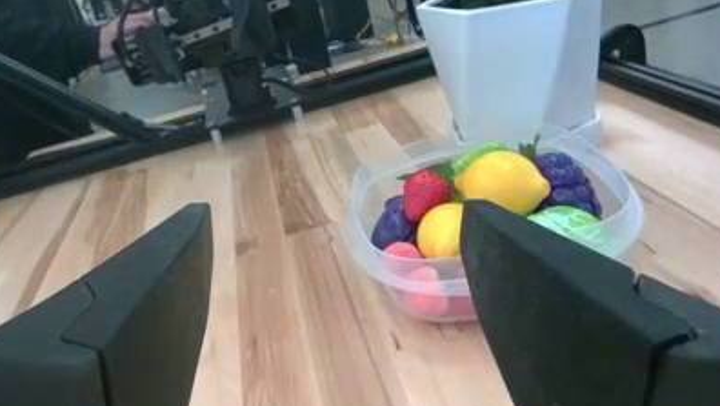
I need to know whether the produce seen at (573, 192) is less than 22 centimetres from the hand's fingertips. Reply YES or NO.
NO.

you're the gripper. is the red strawberry less than 20 centimetres from your fingertips? Reply YES or NO.
NO.

How far left or right should I steer the arm to line up with the yellow toy lemon seen at (504, 181)?
Right: 12.3 centimetres.

